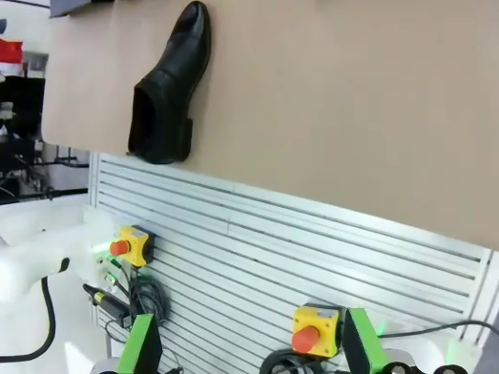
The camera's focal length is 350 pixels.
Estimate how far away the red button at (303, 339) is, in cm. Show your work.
Actual size ≈ 4.9 cm
Edges: (294, 349), (315, 328)
Size in pixels = √((315 - 294)² + (349 - 328)²) = 30 px
Depth = focal length × actual size / size in pixels = 350 × 4.9 / 30 = 57.2 cm
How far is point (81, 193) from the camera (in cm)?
119.8
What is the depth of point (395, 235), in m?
0.526
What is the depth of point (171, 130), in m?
0.496
